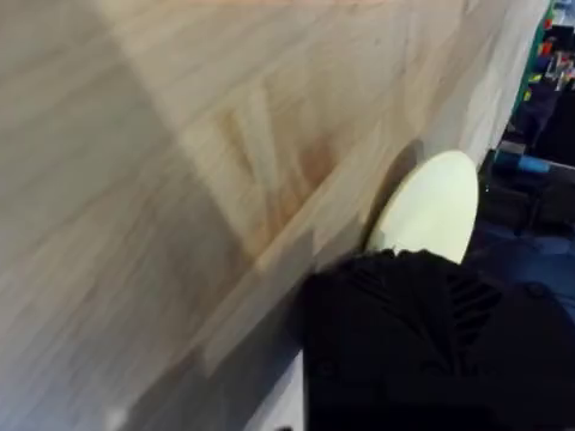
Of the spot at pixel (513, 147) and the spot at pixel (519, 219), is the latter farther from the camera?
no
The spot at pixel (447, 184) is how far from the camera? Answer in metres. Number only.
0.21
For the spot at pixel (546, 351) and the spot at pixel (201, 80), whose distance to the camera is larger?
spot at pixel (546, 351)
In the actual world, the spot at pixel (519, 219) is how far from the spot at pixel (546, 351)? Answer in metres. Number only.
0.47
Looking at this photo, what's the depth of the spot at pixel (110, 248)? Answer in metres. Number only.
0.07
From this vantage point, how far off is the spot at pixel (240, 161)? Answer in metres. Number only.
0.10
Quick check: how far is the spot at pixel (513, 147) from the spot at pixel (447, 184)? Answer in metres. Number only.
2.29
